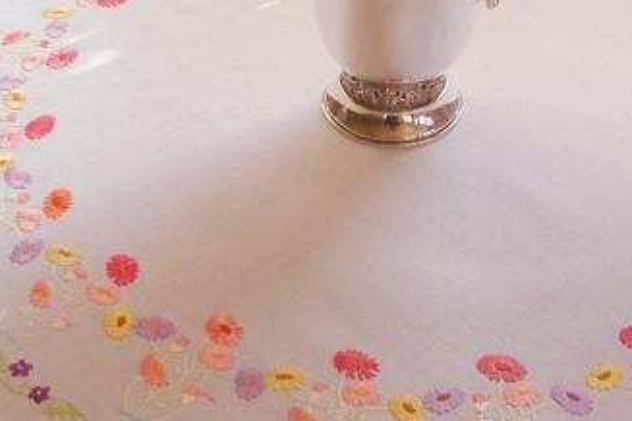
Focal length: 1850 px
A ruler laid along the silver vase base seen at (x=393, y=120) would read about 0.3 ft.
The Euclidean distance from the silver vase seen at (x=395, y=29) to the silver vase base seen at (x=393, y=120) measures 0.3 ft.
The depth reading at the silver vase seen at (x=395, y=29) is 4.6 ft.
